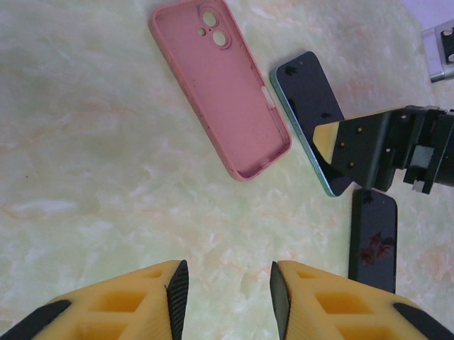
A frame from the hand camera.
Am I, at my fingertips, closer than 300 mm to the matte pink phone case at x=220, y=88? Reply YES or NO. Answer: YES
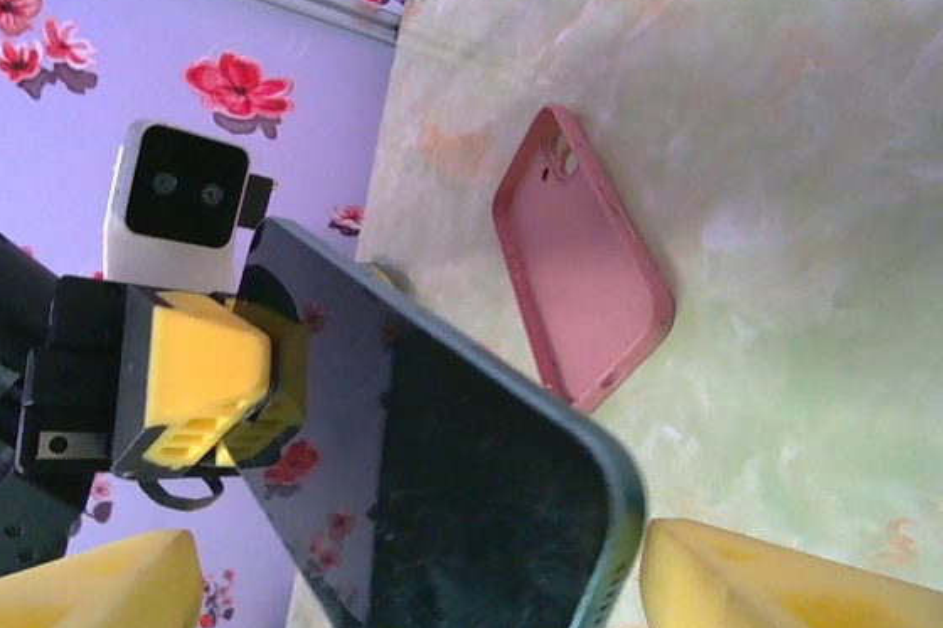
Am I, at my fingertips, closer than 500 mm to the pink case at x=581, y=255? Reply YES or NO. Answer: YES
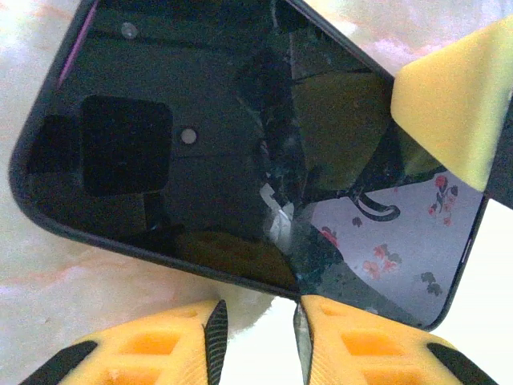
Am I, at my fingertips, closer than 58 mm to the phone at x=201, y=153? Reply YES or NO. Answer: YES
